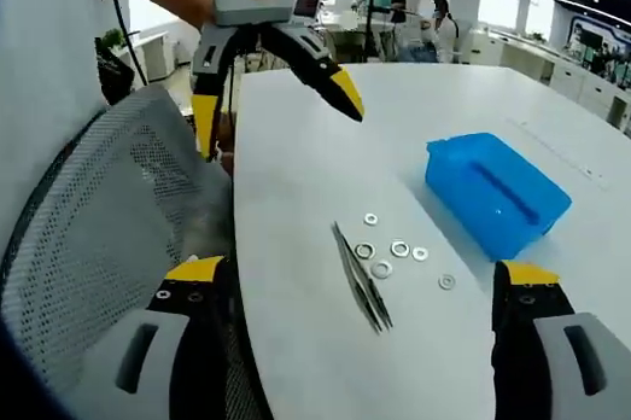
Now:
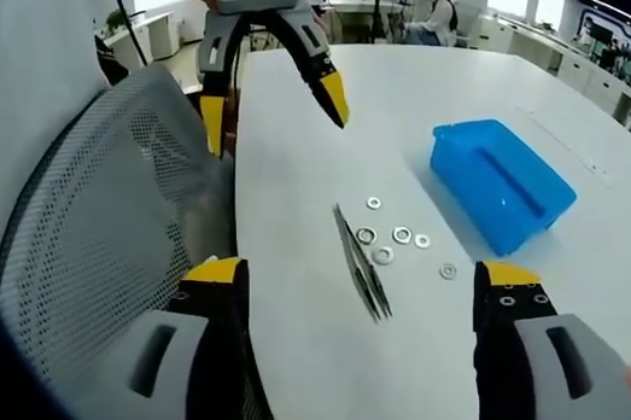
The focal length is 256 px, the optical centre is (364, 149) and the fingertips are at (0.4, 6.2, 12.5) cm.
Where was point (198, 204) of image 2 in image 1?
[198, 224]
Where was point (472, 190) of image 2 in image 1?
[467, 201]
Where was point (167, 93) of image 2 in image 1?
[165, 113]
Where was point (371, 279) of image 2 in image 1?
[371, 292]
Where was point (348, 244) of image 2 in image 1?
[347, 259]
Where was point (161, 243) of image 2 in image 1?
[160, 260]
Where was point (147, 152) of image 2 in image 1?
[147, 172]
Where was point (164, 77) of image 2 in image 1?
[162, 97]
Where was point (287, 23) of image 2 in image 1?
[285, 34]
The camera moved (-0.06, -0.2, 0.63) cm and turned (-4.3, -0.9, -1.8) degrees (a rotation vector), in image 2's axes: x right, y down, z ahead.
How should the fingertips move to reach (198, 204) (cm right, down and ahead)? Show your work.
Match in image 1: (198, 224)
Lens distortion: too large to triangulate
Depth by eye: about 22.1 cm
Right of the camera: about -17.2 cm
Down from the camera: about 5.7 cm
From the fingertips = (right, down, depth) - fingertips = (-17.2, 5.7, 22.1) - (0.4, 6.2, 12.5) = (-17.6, -0.5, 9.6) cm
Between the fingers? no
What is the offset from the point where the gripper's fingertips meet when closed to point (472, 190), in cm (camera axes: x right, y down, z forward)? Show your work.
Match in image 1: (467, 201)
Lens distortion: small
With the camera's turn undone = (467, 201) rotated by (4.3, 0.9, 1.8) degrees = (469, 185)
Parallax in y = 185 - 190 = -5 px, too small to triangulate
Depth by eye: about 24.8 cm
Right of the camera: about 11.3 cm
Down from the camera: about 4.2 cm
From the fingertips = (right, down, depth) - fingertips = (11.3, 4.2, 24.8) - (0.4, 6.2, 12.5) = (10.9, -2.0, 12.3) cm
Between the fingers? no
